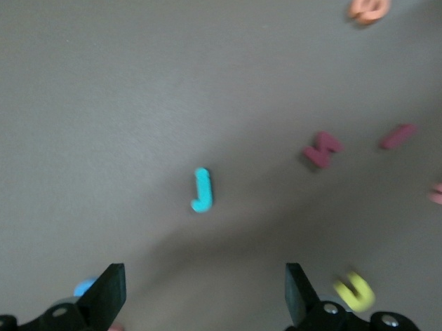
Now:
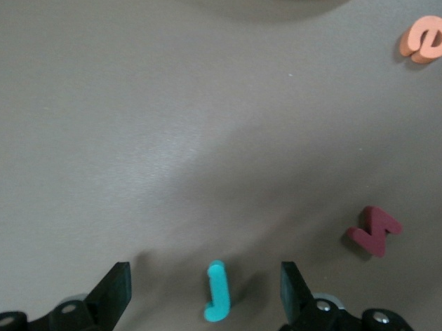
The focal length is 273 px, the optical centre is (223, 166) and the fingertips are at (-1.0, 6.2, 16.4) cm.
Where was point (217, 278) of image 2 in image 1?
[203, 179]
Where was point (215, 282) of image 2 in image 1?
[201, 183]
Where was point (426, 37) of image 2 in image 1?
[369, 3]
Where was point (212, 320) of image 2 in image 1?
[199, 211]
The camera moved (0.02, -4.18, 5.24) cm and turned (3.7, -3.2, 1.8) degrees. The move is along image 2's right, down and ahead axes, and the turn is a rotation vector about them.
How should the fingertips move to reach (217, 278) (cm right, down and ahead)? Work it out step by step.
Same point in image 1: (203, 179)
Lens distortion: small
With the camera's turn undone = (203, 179) rotated by (-3.7, 3.2, -1.8) degrees = (219, 197)
Parallax in y = 197 - 278 = -81 px
Pixels from centre = 197 - 166 = 31 px
Depth = (focal length * move down - pixels from centre * move ahead) / parallax = (273 * (-4.18) - 31 * 5.24) / (-81) = (-1141.14 - 162.44) / (-81) = -1303.58 / (-81) = 16.1 cm
Right of the camera = (x - centre x) * depth / focal length = (217 - 223) * 16.1 / 273 = -0.4 cm
Down from the camera = (y - centre y) * depth / focal length = (278 - 166) * 16.1 / 273 = 6.6 cm
Offset = (right, down, depth) - fingertips = (-0.4, 6.6, 16.1) - (-1.0, 6.2, 16.4) = (0.6, 0.4, -0.3) cm
Between the fingers? yes
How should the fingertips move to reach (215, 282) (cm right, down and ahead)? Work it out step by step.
Same point in image 1: (201, 183)
Lens distortion: small
With the camera's turn undone = (201, 183) rotated by (-3.7, 3.2, -1.8) degrees = (217, 201)
Parallax in y = 201 - 282 = -81 px
Pixels from centre = 201 - 166 = 35 px
Depth = (focal length * move down - pixels from centre * move ahead) / parallax = (273 * (-4.18) - 35 * 5.24) / (-81) = (-1141.14 - 183.4) / (-81) = -1324.54 / (-81) = 16.4 cm
Right of the camera = (x - centre x) * depth / focal length = (215 - 223) * 16.4 / 273 = -0.5 cm
Down from the camera = (y - centre y) * depth / focal length = (282 - 166) * 16.4 / 273 = 7.0 cm
Offset = (right, down, depth) - fingertips = (-0.5, 7.0, 16.4) - (-1.0, 6.2, 16.4) = (0.5, 0.8, 0.0) cm
Between the fingers? yes
